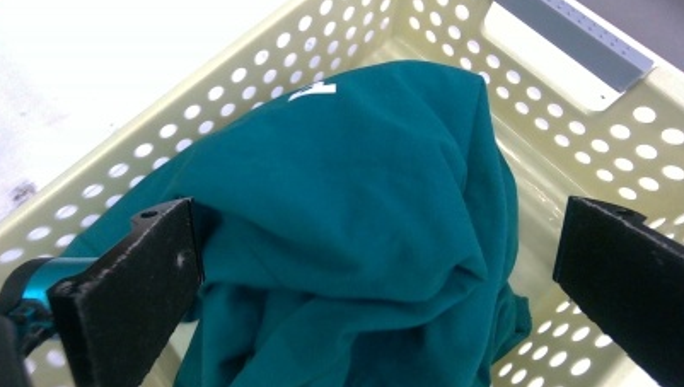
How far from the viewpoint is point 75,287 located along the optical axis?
0.06 m

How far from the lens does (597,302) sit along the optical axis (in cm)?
8.0

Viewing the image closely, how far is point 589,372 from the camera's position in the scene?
0.452ft

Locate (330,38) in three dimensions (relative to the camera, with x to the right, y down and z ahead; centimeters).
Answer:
(-0.7, -9.0, 21.5)

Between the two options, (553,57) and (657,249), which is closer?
(657,249)

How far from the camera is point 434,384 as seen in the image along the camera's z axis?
0.502 feet

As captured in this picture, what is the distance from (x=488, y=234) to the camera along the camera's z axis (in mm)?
174

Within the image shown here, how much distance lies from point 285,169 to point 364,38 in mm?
129

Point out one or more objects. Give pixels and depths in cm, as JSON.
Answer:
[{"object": "garment", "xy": [352, 203], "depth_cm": 14.9}]

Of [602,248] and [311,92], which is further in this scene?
[311,92]

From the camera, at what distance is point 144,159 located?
18.0 centimetres

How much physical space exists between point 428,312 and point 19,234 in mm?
182

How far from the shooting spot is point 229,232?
0.15 m

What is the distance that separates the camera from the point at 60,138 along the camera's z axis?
0.861ft

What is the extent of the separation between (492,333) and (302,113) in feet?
0.45

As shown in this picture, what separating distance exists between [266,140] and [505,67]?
0.15 metres

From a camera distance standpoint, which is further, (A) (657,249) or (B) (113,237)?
(B) (113,237)

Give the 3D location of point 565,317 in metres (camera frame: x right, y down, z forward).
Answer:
(0.109, 0.061, 0.180)
